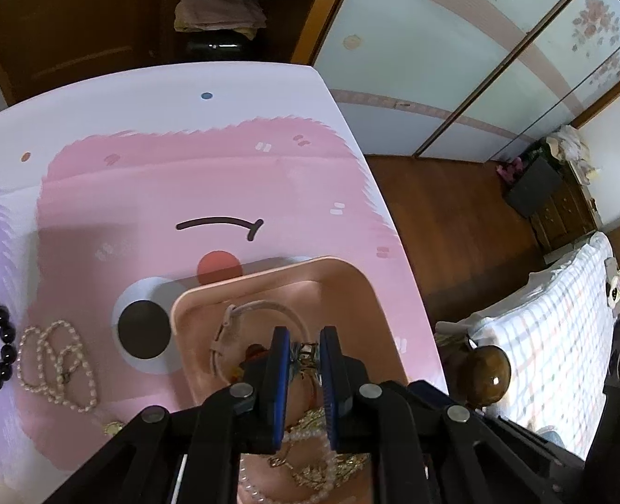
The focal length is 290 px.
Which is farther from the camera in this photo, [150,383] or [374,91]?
[374,91]

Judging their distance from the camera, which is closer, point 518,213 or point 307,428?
point 307,428

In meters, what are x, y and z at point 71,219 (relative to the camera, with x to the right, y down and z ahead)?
(-0.195, -0.030, 0.175)

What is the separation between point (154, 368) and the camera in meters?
0.163

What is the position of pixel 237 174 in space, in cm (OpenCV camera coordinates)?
(-6.3, -6.8, 24.1)

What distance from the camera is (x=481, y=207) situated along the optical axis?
1.506 meters

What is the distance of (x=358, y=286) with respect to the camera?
199 millimetres

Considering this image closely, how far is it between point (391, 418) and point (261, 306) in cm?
14.0

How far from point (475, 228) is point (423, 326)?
143.5cm

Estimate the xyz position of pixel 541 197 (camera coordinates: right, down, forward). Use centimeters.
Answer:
(160.0, -39.6, 147.4)

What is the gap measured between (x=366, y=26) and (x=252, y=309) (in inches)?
30.64

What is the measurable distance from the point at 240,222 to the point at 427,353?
7.88 inches

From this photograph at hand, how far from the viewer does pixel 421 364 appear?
230 mm

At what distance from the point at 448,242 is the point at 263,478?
1.340 metres

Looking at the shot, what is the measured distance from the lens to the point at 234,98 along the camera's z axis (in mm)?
277

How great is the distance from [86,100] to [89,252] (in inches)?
7.68

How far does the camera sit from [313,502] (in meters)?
0.147

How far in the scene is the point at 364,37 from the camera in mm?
619

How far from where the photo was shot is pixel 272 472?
15.8cm

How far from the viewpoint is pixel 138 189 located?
0.205m

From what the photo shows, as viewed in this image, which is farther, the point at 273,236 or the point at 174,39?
the point at 174,39

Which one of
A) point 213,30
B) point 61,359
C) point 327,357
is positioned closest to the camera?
point 327,357

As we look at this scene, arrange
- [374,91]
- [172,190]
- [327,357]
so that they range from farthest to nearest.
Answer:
[374,91]
[172,190]
[327,357]
